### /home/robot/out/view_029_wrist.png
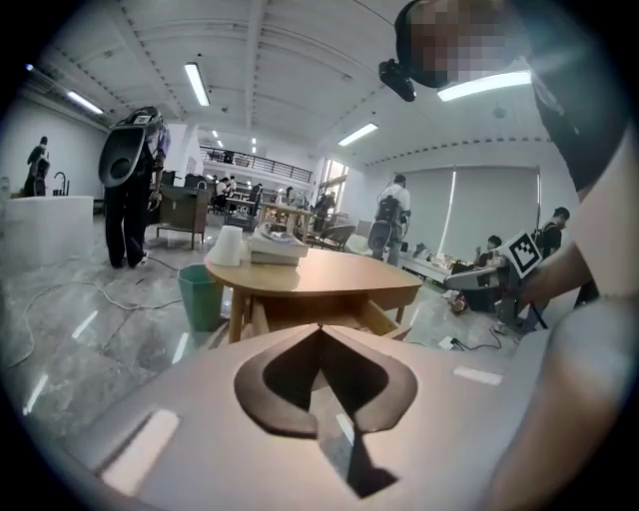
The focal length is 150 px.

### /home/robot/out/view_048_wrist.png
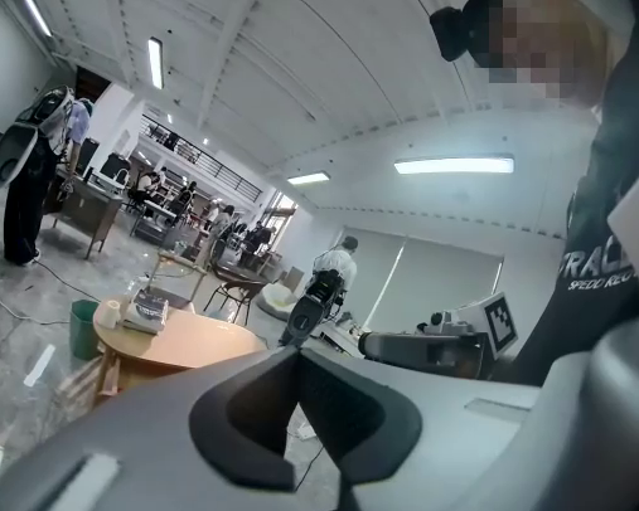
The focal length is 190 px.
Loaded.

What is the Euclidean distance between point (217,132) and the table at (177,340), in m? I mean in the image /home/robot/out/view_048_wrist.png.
4.47 metres

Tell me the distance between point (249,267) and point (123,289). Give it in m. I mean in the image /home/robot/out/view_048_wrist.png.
3.58 metres

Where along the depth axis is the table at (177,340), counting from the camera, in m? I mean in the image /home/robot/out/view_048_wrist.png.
0.73 metres

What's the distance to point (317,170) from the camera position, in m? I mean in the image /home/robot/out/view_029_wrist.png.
5.13 metres

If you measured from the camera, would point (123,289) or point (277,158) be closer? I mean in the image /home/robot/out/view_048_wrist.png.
Point (123,289)

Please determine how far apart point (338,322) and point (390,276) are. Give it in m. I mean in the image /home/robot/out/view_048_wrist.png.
1.37 metres

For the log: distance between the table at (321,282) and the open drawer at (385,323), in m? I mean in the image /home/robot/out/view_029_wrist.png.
0.22 metres

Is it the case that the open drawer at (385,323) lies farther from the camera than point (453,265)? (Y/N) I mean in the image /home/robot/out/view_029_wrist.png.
N

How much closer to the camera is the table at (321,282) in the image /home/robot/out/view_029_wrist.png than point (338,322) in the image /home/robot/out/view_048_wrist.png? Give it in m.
3.30 metres

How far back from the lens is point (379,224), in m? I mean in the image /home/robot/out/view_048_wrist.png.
4.10 metres

